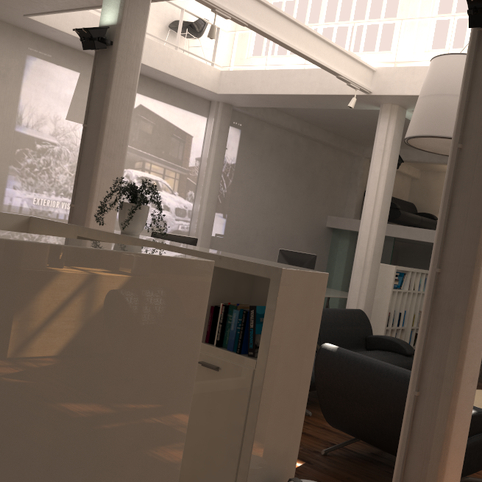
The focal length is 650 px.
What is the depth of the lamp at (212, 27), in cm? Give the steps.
Edge pixels: (216, 14), (210, 39)
Actual span ~ 35.1 cm
Span in the image = sqrt((216 - 210)**2 + (39 - 14)**2) = 26 px
Depth = focal length * actual span / span in the image = 650 * 35.1 / 26 = 877.5 cm
